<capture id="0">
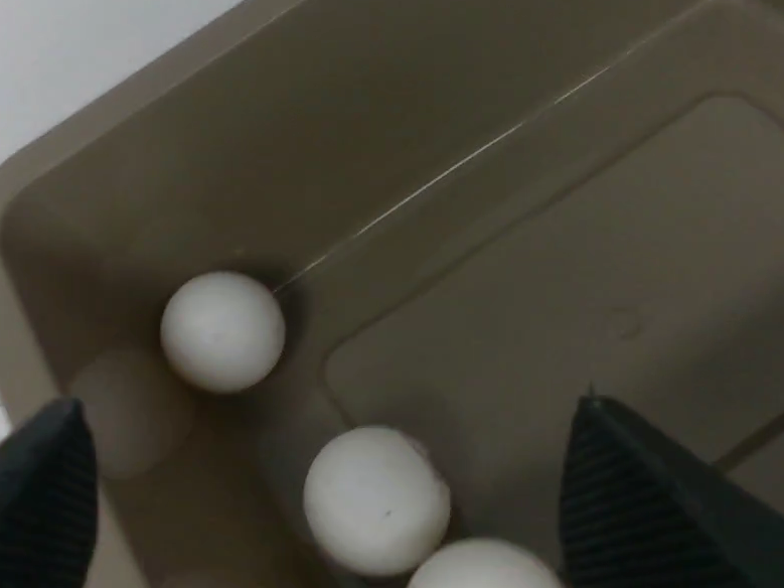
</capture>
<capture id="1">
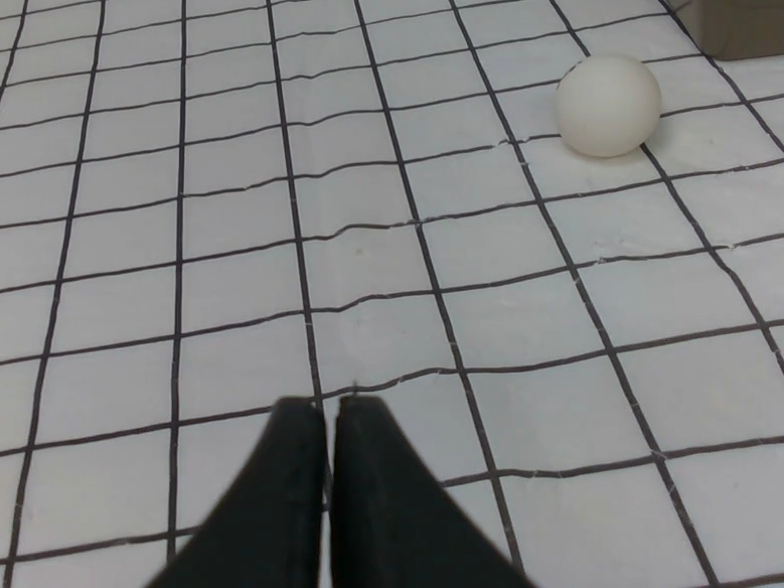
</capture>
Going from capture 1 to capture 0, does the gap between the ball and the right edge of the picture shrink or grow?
grow
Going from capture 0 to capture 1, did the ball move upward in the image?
yes
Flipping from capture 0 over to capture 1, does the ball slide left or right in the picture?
right
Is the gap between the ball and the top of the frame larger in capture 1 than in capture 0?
no
